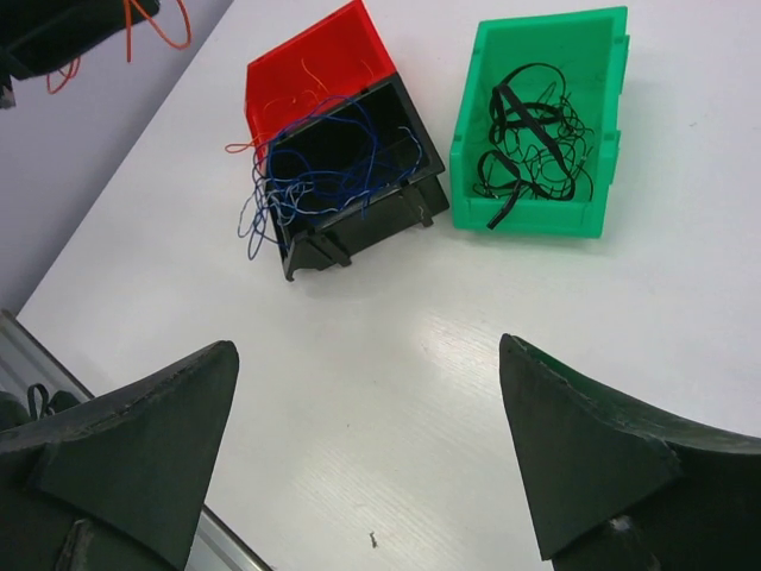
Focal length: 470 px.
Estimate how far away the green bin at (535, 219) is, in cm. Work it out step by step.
True size ≈ 12.0 cm
Edges: (459, 111), (616, 125)
Size in pixels = sqrt((616 - 459)^2 + (125 - 111)^2) = 158 px
Distance from the camera = focal length * true size / size in pixels = 470 * 12.0 / 158 = 35.7 cm
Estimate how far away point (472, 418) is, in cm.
37.8
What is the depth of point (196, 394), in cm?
11.6
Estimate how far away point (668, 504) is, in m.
0.061
